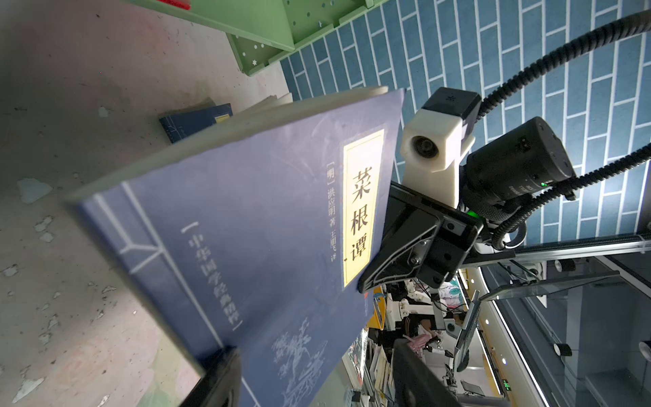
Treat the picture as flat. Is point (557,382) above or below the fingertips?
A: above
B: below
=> B: below
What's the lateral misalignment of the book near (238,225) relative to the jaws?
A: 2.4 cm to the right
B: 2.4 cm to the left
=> B: 2.4 cm to the left
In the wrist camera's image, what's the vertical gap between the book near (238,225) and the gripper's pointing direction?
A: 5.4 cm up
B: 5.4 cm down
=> A: 5.4 cm up
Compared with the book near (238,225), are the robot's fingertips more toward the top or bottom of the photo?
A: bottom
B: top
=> A: bottom
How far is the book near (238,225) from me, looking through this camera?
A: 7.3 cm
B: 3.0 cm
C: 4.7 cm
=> A: 7.3 cm
